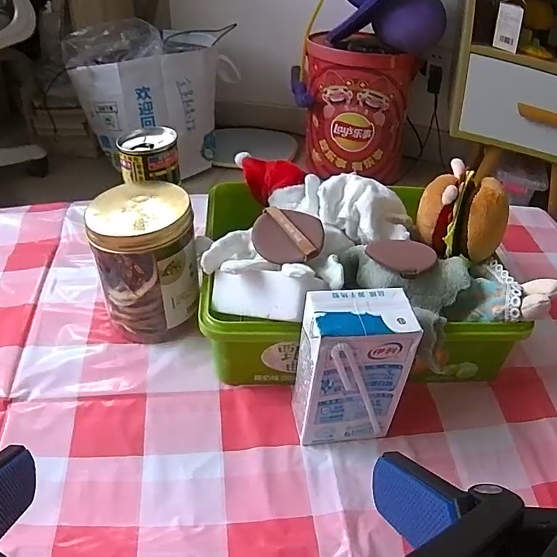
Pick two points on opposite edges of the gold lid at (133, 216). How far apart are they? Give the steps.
Real span: about 8.0 cm
Edges: (84, 223), (191, 210)
Span in pixels = sqrt((191 - 84)^2 + (223 - 210)^2) = 108 px
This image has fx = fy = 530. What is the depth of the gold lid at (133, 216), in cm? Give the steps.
Depth = focal length * real span / span in pixels = 530 * 8.0 / 108 = 39.3 cm
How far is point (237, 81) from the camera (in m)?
1.236
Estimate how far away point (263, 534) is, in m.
0.305
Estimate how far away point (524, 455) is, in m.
0.326
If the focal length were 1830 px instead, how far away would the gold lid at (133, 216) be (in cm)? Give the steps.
Depth = focal length * real span / span in pixels = 1830 * 8.0 / 108 = 135.6 cm
